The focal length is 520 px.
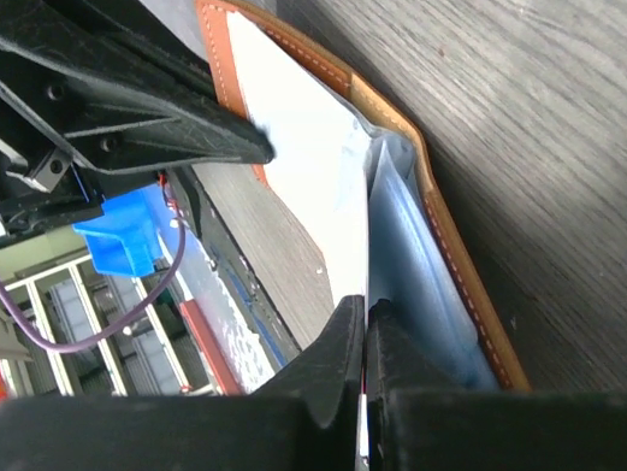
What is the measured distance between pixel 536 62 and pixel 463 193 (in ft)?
0.13

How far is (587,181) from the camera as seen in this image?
0.287 ft

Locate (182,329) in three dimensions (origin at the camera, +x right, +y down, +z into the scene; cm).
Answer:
(-100.3, 73.2, 418.1)

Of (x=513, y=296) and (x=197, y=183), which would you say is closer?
(x=513, y=296)

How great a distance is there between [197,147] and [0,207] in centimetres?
31.0

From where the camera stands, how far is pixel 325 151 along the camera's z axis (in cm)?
15.2

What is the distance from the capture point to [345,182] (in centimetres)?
14.0

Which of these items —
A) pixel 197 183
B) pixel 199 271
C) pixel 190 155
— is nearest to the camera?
pixel 190 155

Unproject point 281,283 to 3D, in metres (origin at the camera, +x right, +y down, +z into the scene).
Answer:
(-0.019, 0.030, 0.328)

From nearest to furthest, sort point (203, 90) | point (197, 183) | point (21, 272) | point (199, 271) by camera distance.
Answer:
point (203, 90), point (197, 183), point (199, 271), point (21, 272)

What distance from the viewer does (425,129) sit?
0.13m

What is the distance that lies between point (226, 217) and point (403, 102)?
0.28 metres

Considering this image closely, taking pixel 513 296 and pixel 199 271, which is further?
pixel 199 271

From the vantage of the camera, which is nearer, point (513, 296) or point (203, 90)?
point (513, 296)

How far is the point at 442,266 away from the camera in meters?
0.11

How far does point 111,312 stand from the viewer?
167.42 inches

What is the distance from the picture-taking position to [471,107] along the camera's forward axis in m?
0.11

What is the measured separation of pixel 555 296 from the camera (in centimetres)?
10.7

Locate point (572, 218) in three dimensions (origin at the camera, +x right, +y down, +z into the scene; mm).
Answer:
(49, -3, 94)

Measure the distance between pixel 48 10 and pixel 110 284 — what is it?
4477 millimetres

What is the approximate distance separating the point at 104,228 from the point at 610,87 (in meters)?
0.86

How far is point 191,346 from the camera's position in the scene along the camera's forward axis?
4090 millimetres
